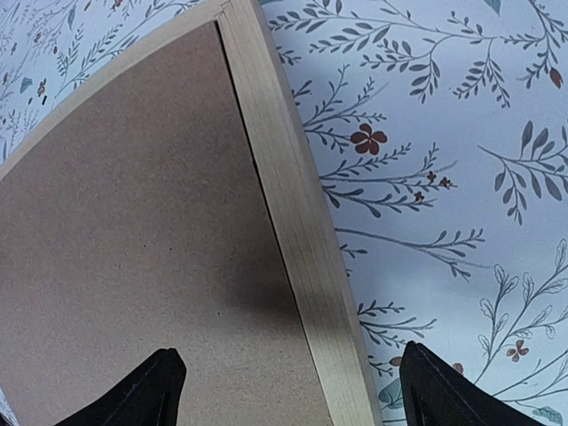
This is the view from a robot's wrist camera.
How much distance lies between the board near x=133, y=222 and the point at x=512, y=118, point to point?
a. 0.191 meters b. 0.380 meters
a.
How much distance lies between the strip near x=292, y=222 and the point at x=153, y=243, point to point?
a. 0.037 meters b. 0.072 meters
b.
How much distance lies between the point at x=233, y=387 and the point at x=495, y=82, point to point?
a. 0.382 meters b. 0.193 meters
b.
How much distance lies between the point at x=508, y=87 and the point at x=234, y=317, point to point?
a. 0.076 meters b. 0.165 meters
b.
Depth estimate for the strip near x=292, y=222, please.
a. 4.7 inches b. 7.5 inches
a.
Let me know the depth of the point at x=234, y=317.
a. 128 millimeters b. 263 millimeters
a.
